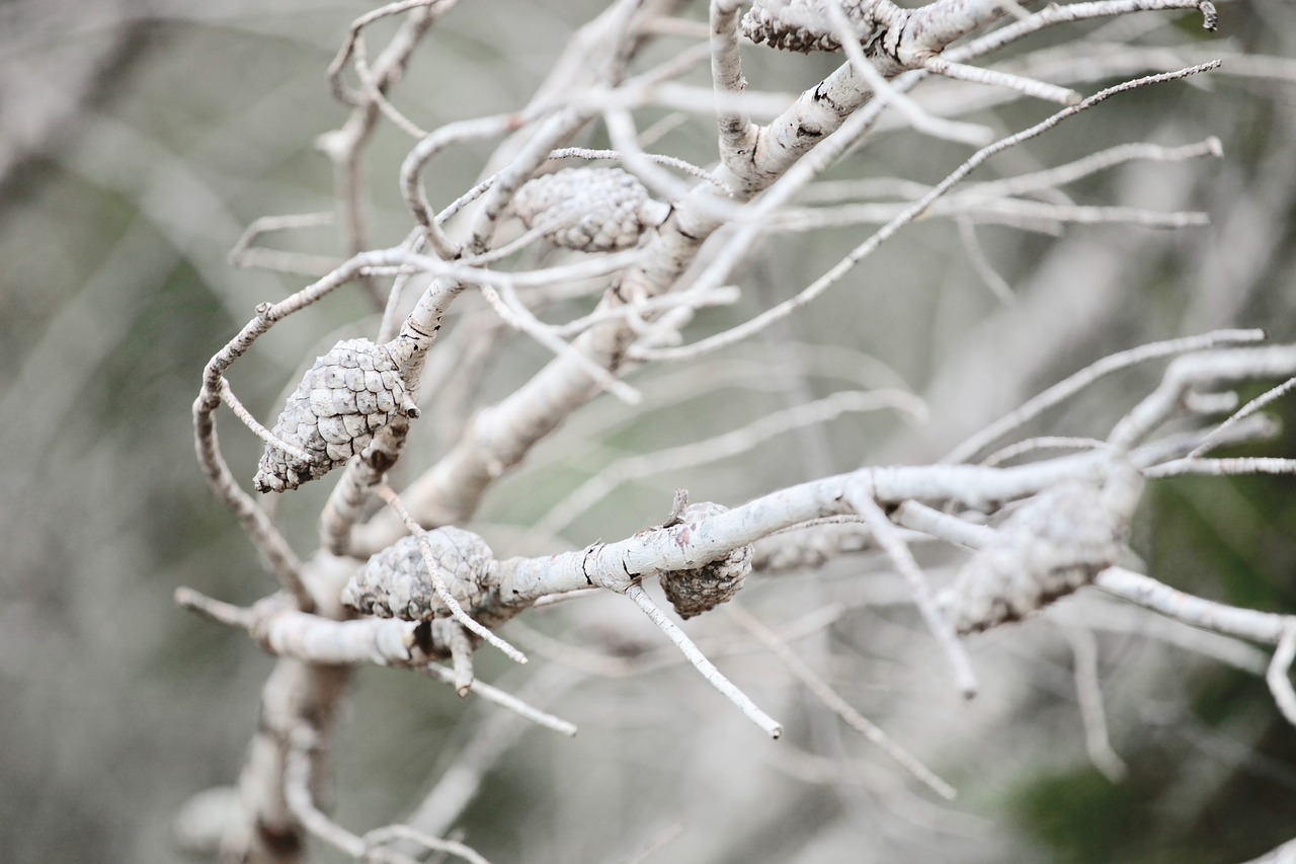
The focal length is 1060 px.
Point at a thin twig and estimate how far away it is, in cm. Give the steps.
Pixel: (902, 222)
Endpoints: (638, 357), (1218, 61)
Span in pixels = √((1218 - 638)² + (357 - 61)²) = 651 px
True span ≈ 22.0 cm
Distance from the camera = focal length · true span / span in pixels = 1060 · 22.0 / 651 = 35.8 cm
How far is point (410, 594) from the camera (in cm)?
37.3
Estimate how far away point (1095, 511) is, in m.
0.257
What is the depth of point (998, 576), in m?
0.258
